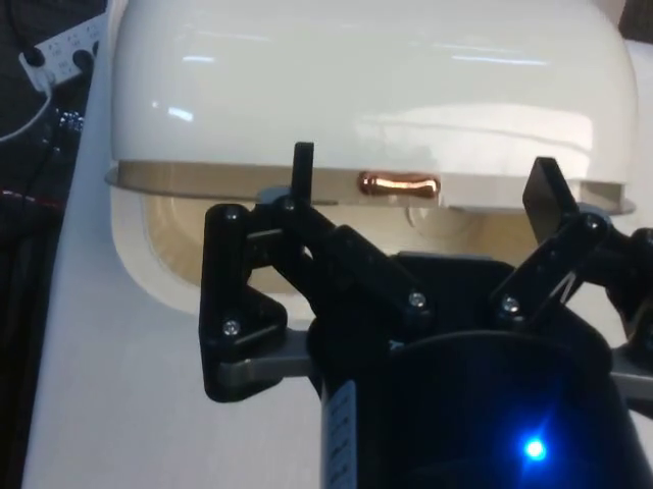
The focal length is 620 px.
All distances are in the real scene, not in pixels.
| range point (124, 50) to point (416, 117) | 15.5 centimetres |
| point (273, 55) depth | 31.6 centimetres |
| farther item, point (124, 50) vs point (61, 98) | point (61, 98) |
| estimated 3D distance, point (265, 124) to point (61, 98) | 114.2 centimetres |
| farther from camera (point (265, 124) vs point (87, 468)) | point (87, 468) |
| point (323, 31) z distance from camera | 31.8 centimetres |
| point (416, 117) depth estimate | 32.5 centimetres |
| straight-line distance point (87, 468) to point (323, 31) | 51.7 centimetres |
